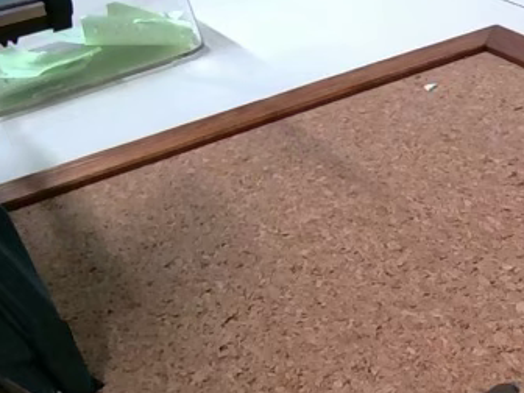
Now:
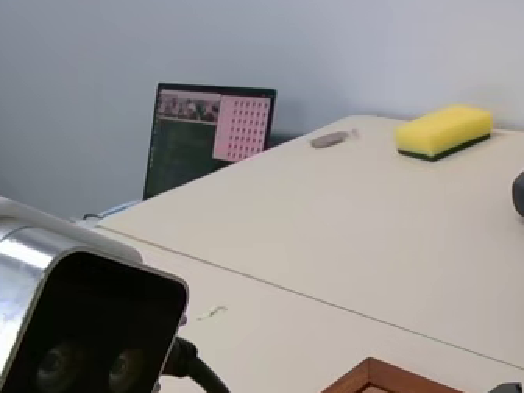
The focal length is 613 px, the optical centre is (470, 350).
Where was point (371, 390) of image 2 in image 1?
[485, 55]
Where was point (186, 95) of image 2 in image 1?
out of view
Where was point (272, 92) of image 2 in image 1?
out of view
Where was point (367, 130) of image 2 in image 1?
out of view
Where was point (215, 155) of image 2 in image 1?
out of view
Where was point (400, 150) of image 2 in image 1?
out of view
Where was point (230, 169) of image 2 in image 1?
out of view
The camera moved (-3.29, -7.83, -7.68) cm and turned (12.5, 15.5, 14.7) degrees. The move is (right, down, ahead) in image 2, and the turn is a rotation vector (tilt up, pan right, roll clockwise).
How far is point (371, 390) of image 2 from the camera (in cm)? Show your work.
Match in image 1: (485, 55)
Lens distortion: small
Without the rotation = (485, 55) rotated by (-12.5, -15.5, -14.7) degrees = (265, 223)
Disparity in y = 223 − 390 = -167 px
Pixels from centre = 223 − 350 = -127 px
Depth = (focal length × move down − pixels from centre × move ahead) ÷ disparity = (613 × (-7.83) − (-127) × (-7.68)) ÷ (-167) = (-4799.79 − 975.36) ÷ (-167) = -5775.15 ÷ (-167) = 34.6 cm
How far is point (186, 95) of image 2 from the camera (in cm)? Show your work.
Match in image 1: out of view, so can't triangulate
Estimated depth ≈ 96.1 cm
